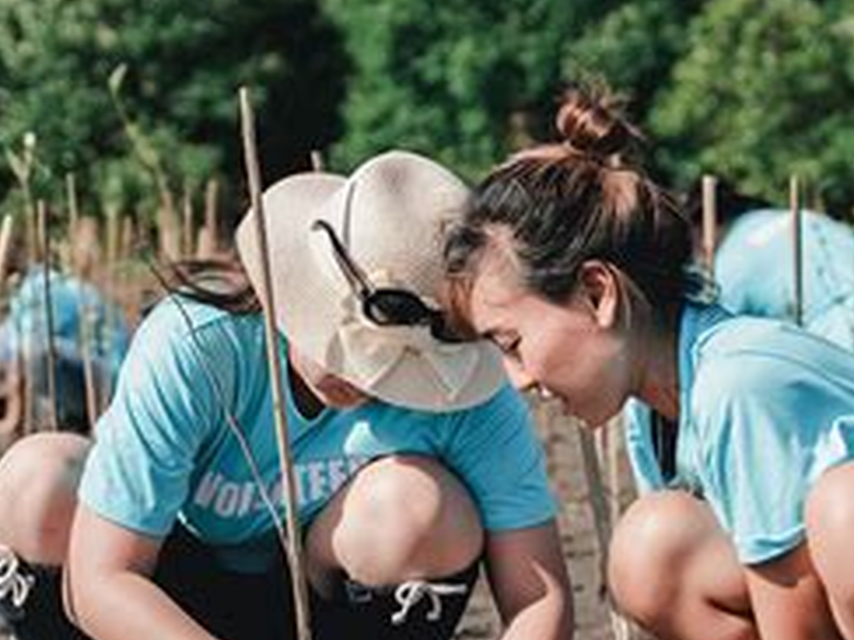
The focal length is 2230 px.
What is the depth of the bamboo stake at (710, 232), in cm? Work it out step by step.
Endpoints: (709, 174), (709, 278)
Real span ≈ 19.2 cm
Span in the image = 278 - 174 = 104 px
Distance = focal length · real span / span in the image = 2230 · 19.2 / 104 = 411.7 cm
